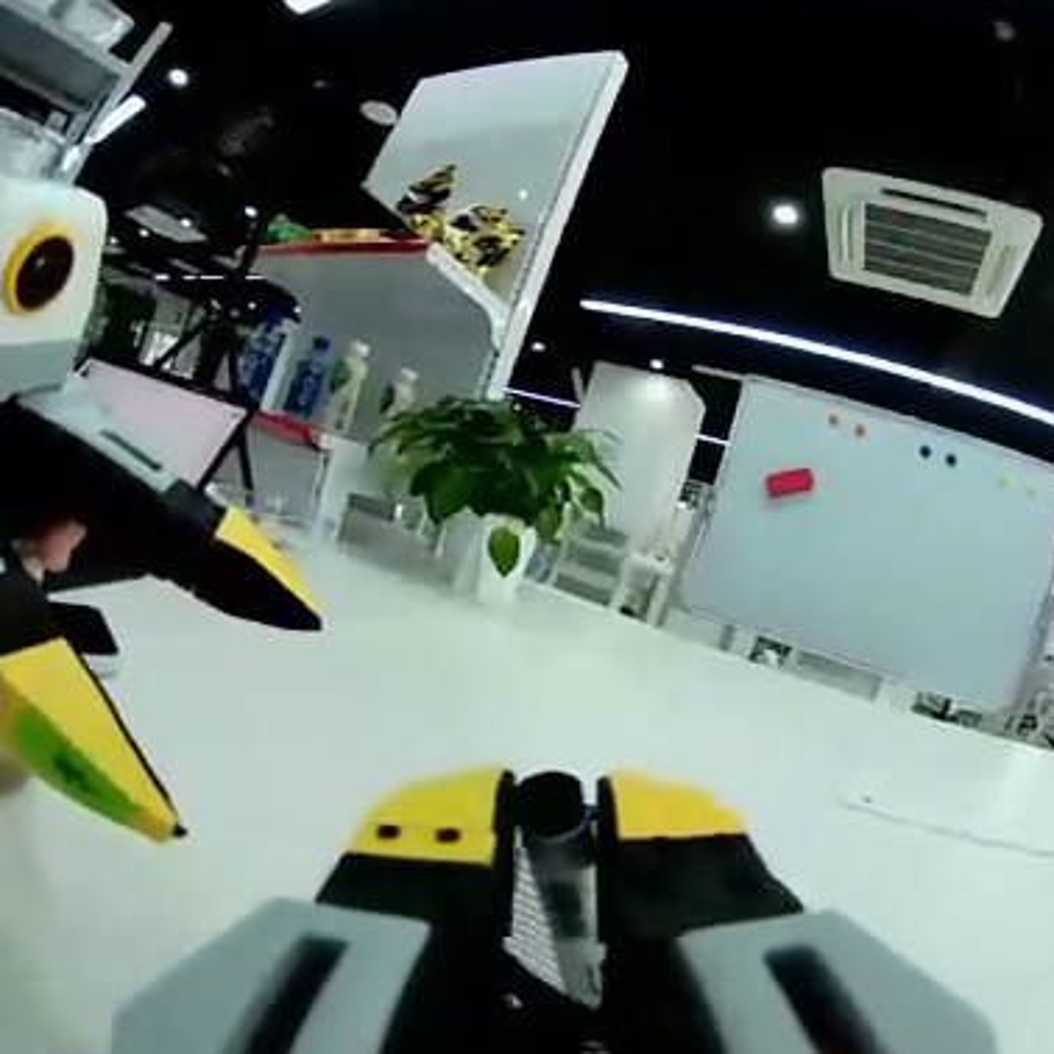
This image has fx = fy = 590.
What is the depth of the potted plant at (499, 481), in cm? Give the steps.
Actual span ≈ 26.7 cm
Edge pixels: (433, 519), (586, 432)
Span in the image = √((586 − 433)² + (519 − 432)²) = 176 px
Distance = focal length × actual span ÷ span in the image = 590 × 26.7 ÷ 176 = 89.5 cm
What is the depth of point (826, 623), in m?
1.22
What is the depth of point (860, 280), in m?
2.60
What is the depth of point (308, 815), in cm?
22.8
